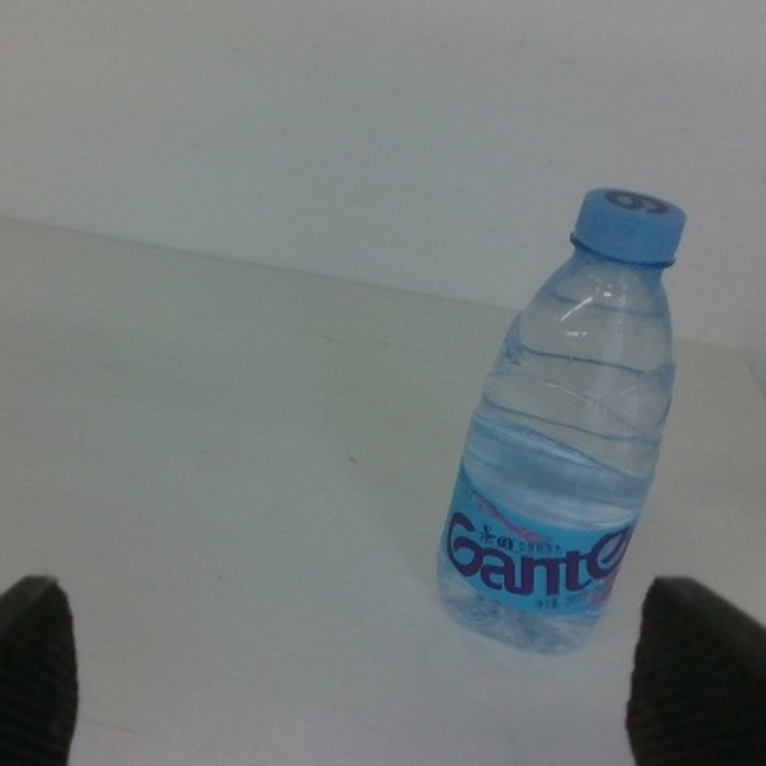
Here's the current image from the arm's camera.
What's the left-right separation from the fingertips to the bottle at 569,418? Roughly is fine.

Right: 8 cm

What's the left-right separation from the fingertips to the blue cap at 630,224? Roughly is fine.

Right: 9 cm

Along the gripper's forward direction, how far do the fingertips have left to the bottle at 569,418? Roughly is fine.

19 cm

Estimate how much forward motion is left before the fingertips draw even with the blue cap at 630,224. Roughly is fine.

19 cm

